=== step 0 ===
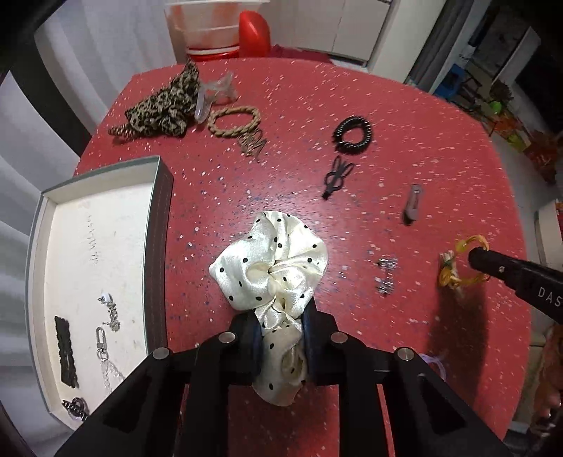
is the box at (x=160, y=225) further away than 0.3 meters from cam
No.
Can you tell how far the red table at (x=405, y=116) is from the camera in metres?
0.253 meters.
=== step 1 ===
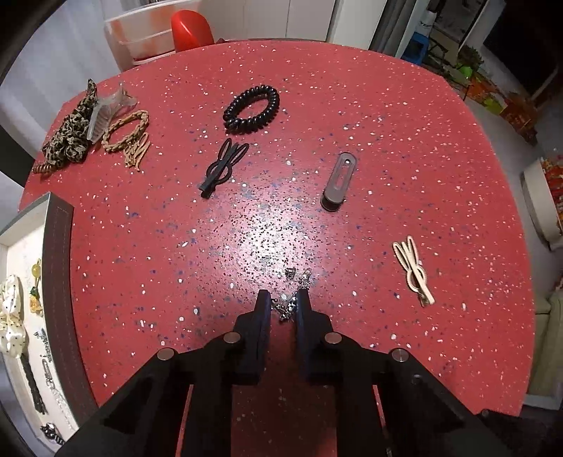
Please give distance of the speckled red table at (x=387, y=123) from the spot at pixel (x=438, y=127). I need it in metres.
0.094 meters.
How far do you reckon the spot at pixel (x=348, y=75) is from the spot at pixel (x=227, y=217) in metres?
0.236 meters.
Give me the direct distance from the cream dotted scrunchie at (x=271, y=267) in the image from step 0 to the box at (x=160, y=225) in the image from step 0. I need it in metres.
0.112 meters.
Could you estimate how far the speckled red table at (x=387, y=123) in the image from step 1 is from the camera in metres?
0.186 meters.
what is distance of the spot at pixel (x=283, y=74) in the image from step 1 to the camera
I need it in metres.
0.197 meters.
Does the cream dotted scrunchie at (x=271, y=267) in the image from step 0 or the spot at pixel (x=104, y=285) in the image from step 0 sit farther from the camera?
The spot at pixel (x=104, y=285) in the image from step 0.
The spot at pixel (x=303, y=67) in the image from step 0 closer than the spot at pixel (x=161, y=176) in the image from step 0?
No.
